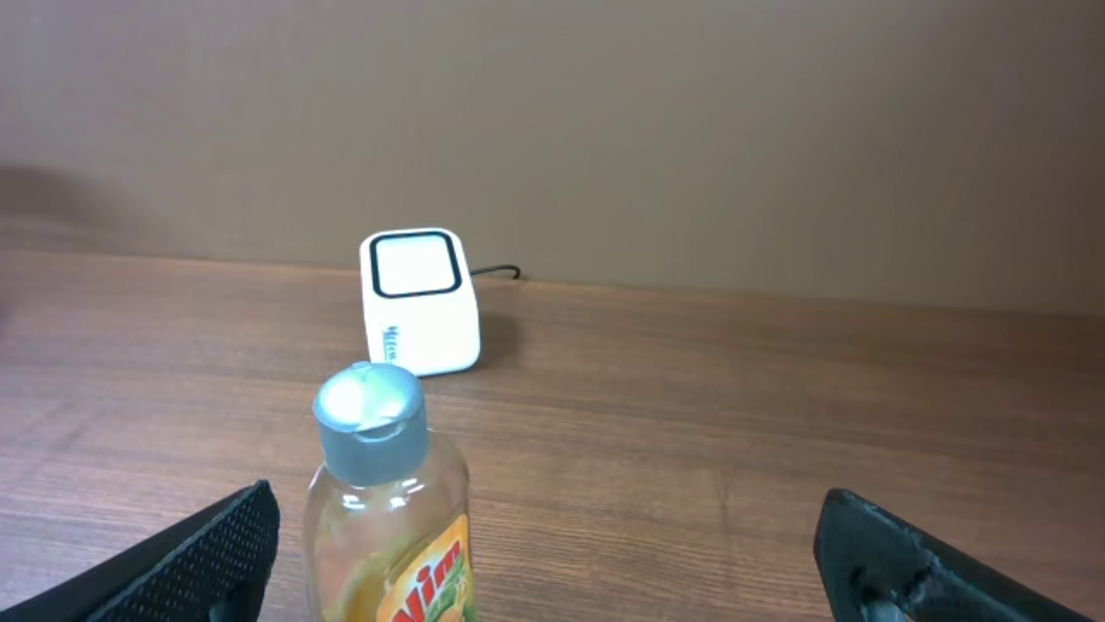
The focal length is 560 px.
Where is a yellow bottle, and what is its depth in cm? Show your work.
Location: (385, 520)
Opposite edges: (309, 492), (467, 492)
Size in the image = 467 - 309 = 158 px
Physical size ≈ 4.8 cm
Depth = focal length · physical size / size in the image = 560 · 4.8 / 158 = 17.0 cm
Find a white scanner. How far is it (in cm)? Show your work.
Location: (416, 279)
Opposite edges: (365, 307), (475, 297)
Size in the image = √((475 - 365)² + (307 - 297)²) = 110 px
Physical size ≈ 8.7 cm
Depth = focal length · physical size / size in the image = 560 · 8.7 / 110 = 44.3 cm
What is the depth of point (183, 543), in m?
0.071
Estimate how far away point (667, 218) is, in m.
0.582
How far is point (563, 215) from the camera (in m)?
0.597
